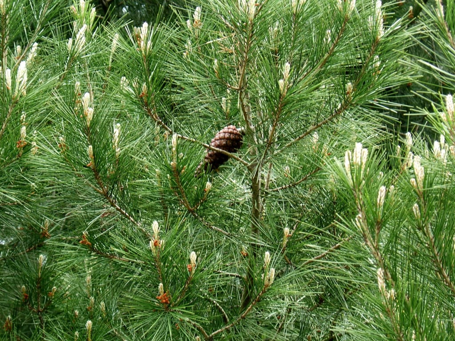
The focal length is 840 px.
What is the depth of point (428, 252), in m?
1.019
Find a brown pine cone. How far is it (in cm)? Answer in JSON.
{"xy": [221, 143], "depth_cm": 130.1}
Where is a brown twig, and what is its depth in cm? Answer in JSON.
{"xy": [183, 137], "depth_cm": 129.5}
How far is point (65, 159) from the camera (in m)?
1.204
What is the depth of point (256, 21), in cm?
117.4
